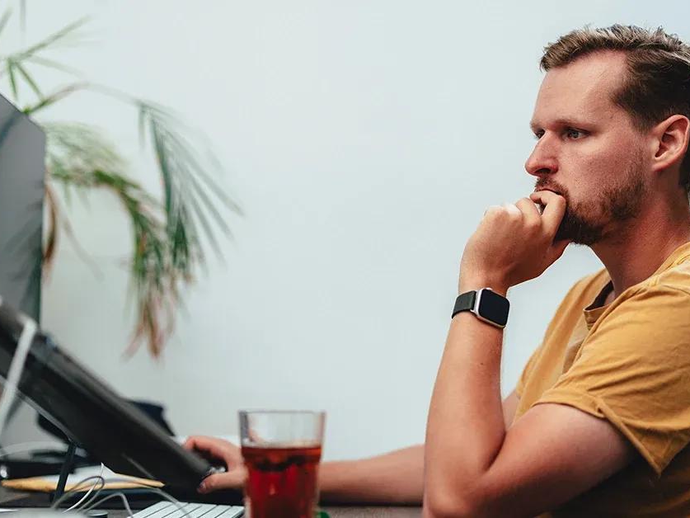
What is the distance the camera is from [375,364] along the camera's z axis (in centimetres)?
196

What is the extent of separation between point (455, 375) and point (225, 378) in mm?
1081

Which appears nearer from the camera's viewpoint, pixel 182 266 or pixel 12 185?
pixel 12 185

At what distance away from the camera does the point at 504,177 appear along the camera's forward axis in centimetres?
198

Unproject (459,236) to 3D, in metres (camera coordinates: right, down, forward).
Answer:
(0.28, -0.06, 1.97)

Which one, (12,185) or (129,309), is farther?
(129,309)

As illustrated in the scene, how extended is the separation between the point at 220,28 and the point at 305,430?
5.07 feet

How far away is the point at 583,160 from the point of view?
1167 millimetres

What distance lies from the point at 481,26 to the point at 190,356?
1.08 meters

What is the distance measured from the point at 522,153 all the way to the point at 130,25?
3.38 feet

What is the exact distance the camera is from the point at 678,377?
928 mm

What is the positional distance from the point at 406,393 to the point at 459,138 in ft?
2.08

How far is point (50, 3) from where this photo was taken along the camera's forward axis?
6.82 feet

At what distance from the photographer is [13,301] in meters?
1.33

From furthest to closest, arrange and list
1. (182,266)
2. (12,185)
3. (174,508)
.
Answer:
(182,266) → (12,185) → (174,508)

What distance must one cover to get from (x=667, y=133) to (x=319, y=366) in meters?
1.05

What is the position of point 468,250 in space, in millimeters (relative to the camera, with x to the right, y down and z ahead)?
(175, -12, 1142)

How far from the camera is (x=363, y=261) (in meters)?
1.98

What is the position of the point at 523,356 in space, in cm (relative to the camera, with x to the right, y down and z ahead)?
(43, 23, 194)

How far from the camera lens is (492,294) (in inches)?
41.5

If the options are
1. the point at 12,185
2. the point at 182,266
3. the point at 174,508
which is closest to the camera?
the point at 174,508

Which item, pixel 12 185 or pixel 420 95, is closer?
pixel 12 185

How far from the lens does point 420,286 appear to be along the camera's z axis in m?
1.97
